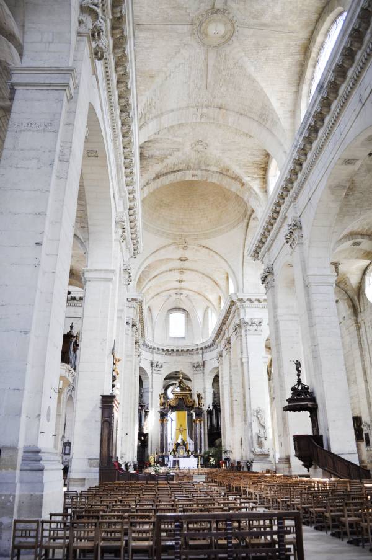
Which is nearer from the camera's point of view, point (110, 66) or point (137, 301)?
point (110, 66)

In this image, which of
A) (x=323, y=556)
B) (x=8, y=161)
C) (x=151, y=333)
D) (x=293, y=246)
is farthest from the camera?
(x=151, y=333)

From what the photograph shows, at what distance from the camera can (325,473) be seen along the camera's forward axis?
42.2ft

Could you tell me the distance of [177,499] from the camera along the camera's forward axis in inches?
263

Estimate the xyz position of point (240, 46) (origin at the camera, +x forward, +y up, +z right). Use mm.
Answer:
(15977, 8633, 2004)

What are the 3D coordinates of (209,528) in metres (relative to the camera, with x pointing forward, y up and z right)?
(4.44, -2.55, 0.25)

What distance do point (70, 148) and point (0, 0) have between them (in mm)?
3623

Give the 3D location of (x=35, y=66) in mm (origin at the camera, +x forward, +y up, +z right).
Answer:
(7406, 3662, -2585)

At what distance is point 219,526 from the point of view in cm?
580

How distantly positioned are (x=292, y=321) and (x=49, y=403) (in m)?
14.3

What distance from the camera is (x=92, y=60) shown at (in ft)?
29.0

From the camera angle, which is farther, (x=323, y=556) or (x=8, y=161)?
(x=8, y=161)

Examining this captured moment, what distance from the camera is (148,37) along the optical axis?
15430 millimetres

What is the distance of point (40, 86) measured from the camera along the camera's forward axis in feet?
24.0

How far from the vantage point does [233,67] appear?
55.1 feet

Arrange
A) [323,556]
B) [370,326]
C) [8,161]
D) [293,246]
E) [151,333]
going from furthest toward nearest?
[151,333], [370,326], [293,246], [8,161], [323,556]

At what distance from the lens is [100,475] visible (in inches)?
493

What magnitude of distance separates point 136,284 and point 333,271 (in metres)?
13.1

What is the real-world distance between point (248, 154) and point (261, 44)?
643 centimetres

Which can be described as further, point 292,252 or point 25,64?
point 292,252

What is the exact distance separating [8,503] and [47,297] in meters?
2.68

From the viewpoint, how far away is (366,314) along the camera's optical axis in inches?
880

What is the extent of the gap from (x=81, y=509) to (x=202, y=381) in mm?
36060
